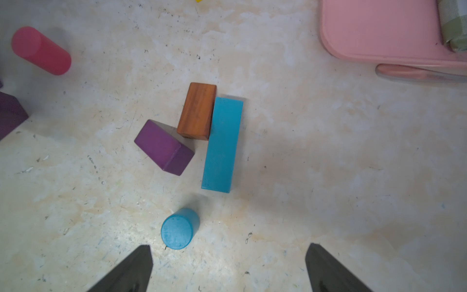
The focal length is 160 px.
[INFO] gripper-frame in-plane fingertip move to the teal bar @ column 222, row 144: 10 mm to the left, then 22 mm up
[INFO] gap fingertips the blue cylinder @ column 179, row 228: 69 mm
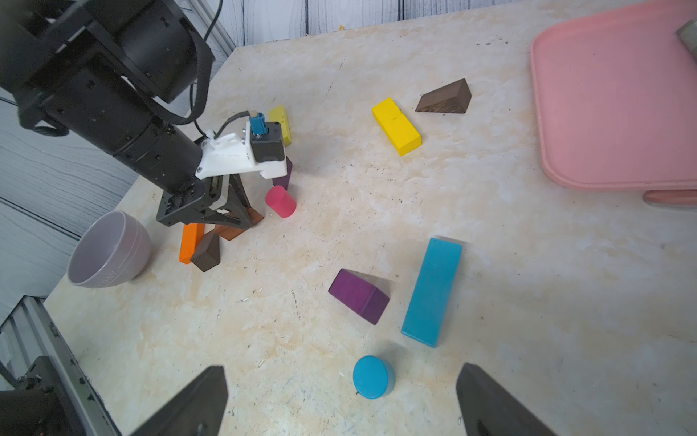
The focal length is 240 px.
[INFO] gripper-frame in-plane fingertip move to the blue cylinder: 22 mm to the right, then 94 mm down
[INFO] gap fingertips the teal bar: 147 mm
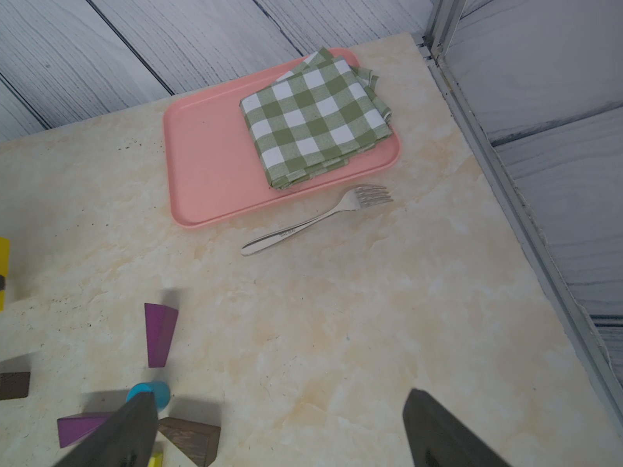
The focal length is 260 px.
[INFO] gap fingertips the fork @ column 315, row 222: 240 mm
